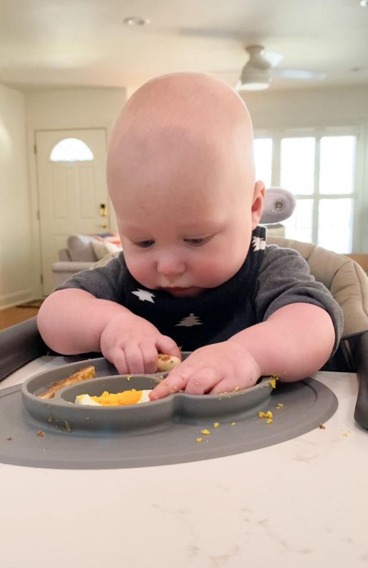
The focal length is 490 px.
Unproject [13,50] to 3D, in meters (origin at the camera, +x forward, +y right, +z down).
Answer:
(4.55, -1.58, -2.16)

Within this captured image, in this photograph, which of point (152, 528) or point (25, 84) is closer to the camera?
point (152, 528)

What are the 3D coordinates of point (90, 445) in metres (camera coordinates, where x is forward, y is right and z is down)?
(0.40, -0.08, 0.13)

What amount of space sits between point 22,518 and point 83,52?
16.6ft

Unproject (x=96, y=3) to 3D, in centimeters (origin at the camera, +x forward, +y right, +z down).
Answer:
(364, -65, -209)

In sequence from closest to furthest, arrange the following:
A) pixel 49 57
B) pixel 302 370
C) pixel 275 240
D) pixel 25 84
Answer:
pixel 302 370, pixel 275 240, pixel 49 57, pixel 25 84

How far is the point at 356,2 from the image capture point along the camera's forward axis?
366 centimetres

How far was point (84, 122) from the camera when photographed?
20.1 ft

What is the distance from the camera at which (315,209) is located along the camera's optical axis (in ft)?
20.7

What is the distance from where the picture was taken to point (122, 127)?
61cm

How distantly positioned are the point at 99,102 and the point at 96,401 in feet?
20.2

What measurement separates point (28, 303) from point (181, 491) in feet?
20.3

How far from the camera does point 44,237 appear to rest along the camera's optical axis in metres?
6.44

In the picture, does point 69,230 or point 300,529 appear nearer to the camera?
point 300,529

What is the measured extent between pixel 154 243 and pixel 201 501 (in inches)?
14.1

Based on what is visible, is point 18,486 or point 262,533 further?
point 18,486

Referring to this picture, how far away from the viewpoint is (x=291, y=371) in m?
0.54

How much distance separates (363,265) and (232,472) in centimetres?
190

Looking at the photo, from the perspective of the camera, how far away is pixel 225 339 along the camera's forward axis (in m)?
0.77

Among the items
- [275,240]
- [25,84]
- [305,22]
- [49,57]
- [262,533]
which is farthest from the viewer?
[25,84]

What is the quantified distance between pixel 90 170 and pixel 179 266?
19.3 feet

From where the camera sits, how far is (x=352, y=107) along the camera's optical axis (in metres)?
6.18

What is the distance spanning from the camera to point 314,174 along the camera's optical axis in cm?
625
